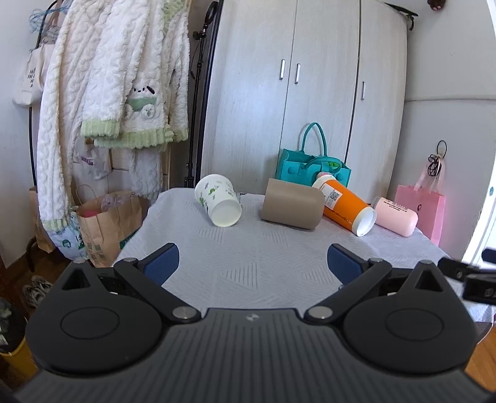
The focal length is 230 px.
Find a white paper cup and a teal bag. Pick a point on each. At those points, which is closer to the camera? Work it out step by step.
White paper cup: pixel (219, 204), depth ~ 35.2 cm
Teal bag: pixel (312, 164), depth ~ 85.4 cm
Comparison: 35.2 < 85.4
Closer to the camera: white paper cup
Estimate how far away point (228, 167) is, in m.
1.02
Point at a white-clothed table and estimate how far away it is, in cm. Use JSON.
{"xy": [254, 263], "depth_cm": 28.7}
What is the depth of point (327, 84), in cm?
95.1
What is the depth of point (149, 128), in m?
0.64
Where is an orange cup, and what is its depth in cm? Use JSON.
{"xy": [347, 205], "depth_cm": 40.5}
